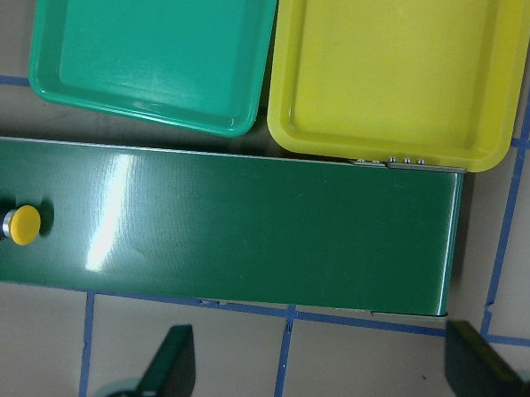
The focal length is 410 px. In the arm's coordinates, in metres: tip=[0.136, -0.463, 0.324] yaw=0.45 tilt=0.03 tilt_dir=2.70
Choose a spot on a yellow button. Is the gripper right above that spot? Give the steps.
Yellow button: at (24, 224)
Spot straight below the gripper: (304, 223)
Error right in the image ≈ -0.276 m
Error up in the image ≈ 0.007 m
Image right, in the arm's axes = (cos(yaw), sin(yaw)) = (cos(0.45), sin(0.45)) = (0.900, 0.435)
Image up, in the arm's axes = (-sin(yaw), cos(yaw)) = (-0.435, 0.900)
Move = error right × image right + error up × image up = -0.276 × (0.900, 0.435) + 0.007 × (-0.435, 0.900) = (-0.251, -0.114) m
Goal = tip + move = (0.136, -0.463) + (-0.251, -0.114) = (-0.115, -0.577) m
Distance to move = √((-0.251)² + (-0.114)²) = 0.276 m
Lined up (within 0.02 m)? 0.276 ≥ 0.02, so no
